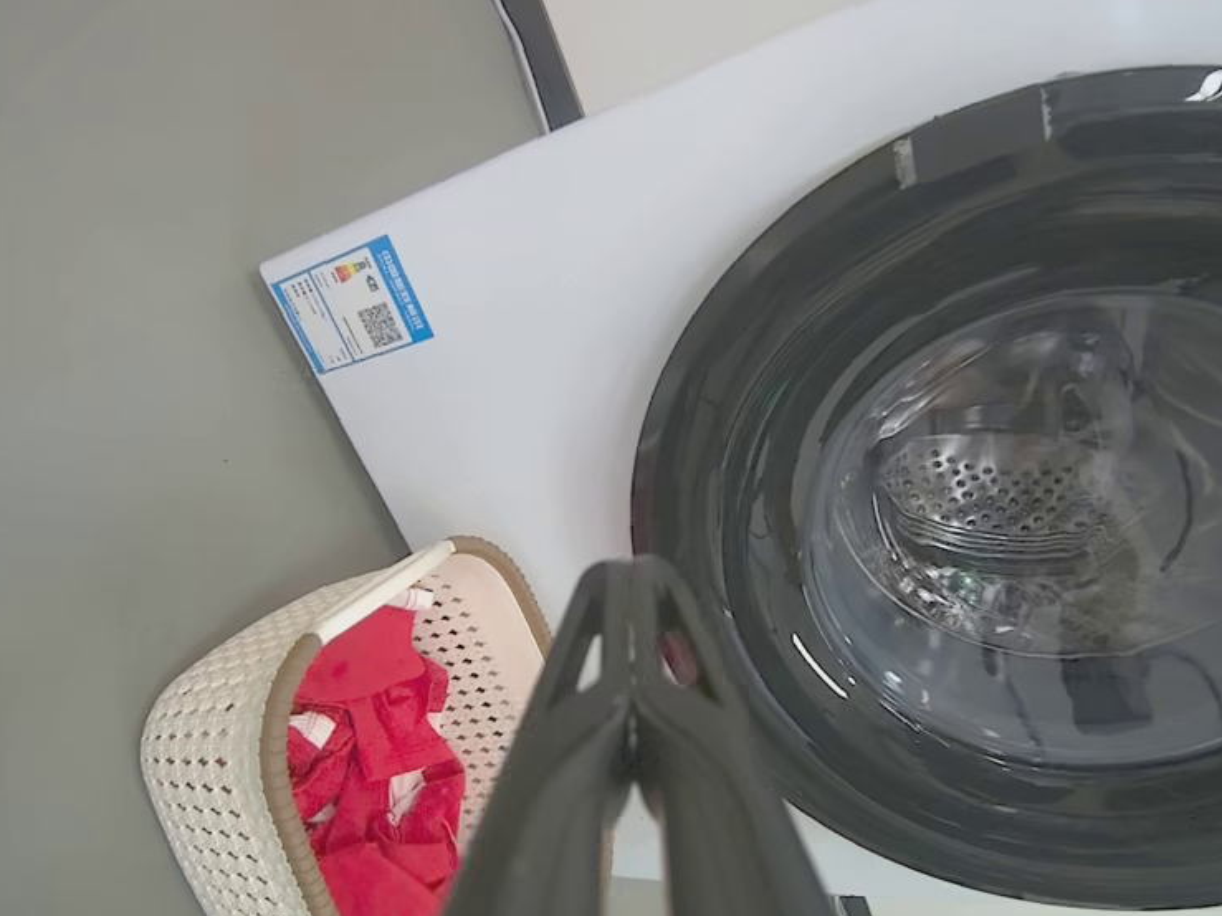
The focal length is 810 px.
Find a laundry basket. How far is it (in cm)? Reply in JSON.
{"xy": [220, 715], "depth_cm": 39.8}
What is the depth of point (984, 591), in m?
0.524
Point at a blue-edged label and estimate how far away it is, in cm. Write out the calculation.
Location: (353, 310)
Edges: (329, 260), (371, 355)
Apparent size = √((371 − 329)² + (355 − 260)²) = 104 px
Physical size ≈ 6.5 cm
Distance = focal length × physical size / apparent size = 810 × 6.5 / 104 = 50.6 cm
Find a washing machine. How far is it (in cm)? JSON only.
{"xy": [1095, 326], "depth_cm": 41.8}
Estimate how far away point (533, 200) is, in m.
0.460
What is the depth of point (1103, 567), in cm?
48.6
